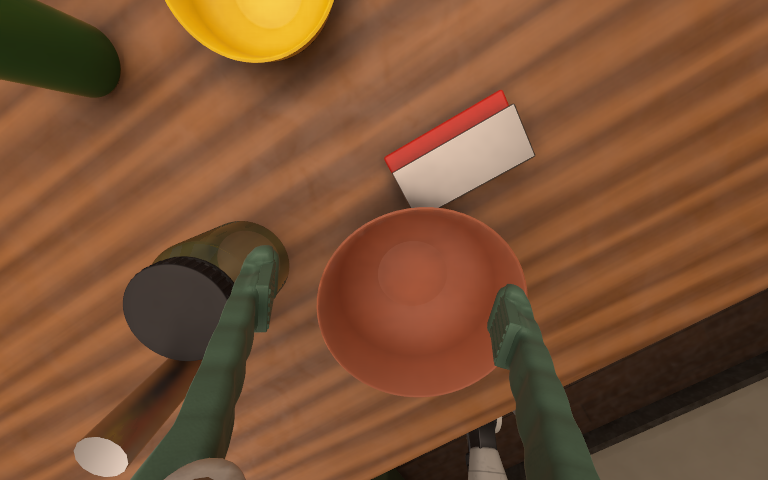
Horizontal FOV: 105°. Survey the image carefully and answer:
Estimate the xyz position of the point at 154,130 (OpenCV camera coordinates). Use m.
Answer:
(-0.232, -0.111, 0.298)

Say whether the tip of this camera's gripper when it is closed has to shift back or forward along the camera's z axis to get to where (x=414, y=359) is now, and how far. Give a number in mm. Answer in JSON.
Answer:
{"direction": "forward", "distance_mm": 136}

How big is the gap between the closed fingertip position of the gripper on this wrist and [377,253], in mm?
146

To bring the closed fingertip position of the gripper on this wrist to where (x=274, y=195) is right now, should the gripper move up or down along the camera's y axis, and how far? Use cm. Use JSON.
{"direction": "up", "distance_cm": 7.6}

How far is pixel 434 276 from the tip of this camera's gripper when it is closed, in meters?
0.168

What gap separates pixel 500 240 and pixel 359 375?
0.174m

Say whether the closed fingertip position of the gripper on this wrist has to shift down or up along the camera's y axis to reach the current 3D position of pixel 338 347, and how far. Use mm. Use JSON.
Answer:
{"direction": "down", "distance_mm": 70}

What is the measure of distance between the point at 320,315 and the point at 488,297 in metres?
0.169

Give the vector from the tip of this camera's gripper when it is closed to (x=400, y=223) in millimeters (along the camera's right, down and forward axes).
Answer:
(15, -46, 124)

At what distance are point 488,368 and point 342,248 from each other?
0.173 metres

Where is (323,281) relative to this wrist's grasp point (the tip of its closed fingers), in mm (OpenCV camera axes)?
(-52, 6, 70)

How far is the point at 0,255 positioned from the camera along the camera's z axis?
333mm

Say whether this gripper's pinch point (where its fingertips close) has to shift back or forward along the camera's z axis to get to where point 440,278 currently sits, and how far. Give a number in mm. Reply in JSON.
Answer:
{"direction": "forward", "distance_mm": 159}

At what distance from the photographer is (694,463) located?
125.7 centimetres

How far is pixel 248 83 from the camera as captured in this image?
286 millimetres

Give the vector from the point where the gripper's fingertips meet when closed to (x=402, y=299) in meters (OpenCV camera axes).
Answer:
(0.020, 0.040, 0.166)

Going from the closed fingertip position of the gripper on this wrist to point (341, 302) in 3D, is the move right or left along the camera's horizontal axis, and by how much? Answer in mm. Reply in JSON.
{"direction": "left", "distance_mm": 45}

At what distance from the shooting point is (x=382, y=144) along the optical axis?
0.301m

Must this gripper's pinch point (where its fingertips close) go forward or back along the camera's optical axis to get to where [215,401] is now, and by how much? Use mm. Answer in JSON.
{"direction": "back", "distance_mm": 97}

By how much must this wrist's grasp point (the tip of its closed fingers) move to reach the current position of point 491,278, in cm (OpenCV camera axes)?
(10.6, 1.0, 12.1)
